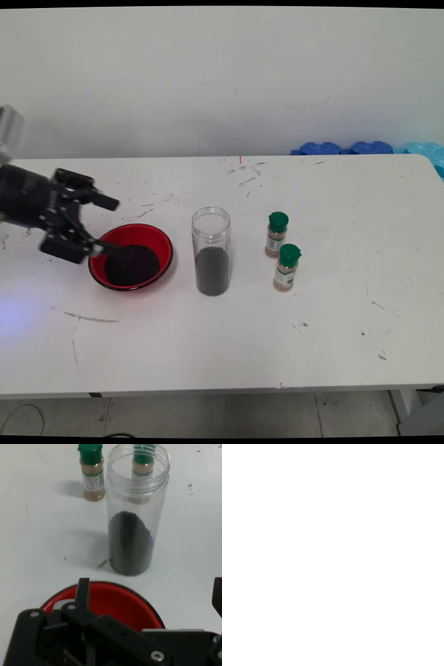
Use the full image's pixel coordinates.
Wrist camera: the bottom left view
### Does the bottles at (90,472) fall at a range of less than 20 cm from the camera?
no

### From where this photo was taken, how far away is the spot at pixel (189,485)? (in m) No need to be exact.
0.50 m

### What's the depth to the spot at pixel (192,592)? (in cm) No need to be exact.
39 cm

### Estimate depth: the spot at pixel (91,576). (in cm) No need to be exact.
41 cm

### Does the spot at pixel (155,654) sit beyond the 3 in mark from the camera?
yes

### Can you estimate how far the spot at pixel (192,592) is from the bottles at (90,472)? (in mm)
235 mm

